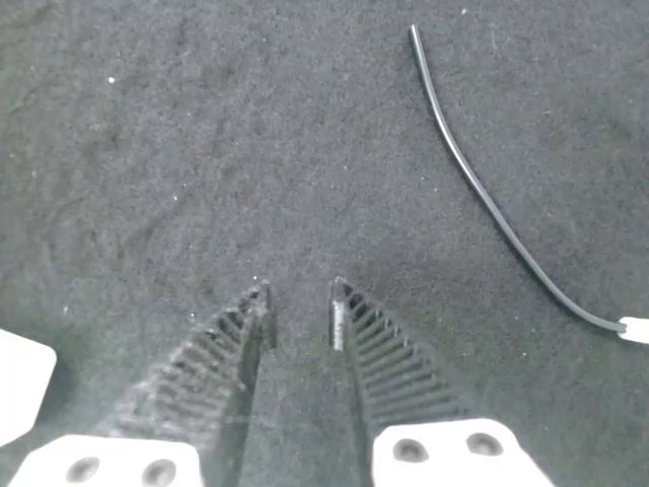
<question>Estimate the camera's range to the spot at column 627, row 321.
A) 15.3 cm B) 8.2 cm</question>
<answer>A)</answer>
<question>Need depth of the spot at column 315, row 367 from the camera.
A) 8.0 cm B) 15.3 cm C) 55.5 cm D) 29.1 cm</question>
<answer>B)</answer>
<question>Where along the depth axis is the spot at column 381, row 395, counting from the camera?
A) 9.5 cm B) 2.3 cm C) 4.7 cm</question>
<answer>A)</answer>
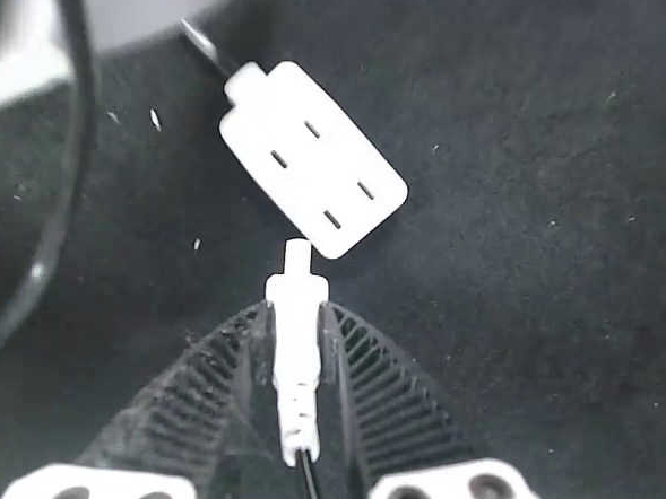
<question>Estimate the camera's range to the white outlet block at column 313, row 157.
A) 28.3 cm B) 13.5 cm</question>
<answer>B)</answer>
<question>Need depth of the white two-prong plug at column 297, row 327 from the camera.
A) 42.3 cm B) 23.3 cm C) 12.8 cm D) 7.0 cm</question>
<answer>C)</answer>
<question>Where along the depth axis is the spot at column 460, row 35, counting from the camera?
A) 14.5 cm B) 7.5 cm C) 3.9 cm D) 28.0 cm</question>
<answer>A)</answer>
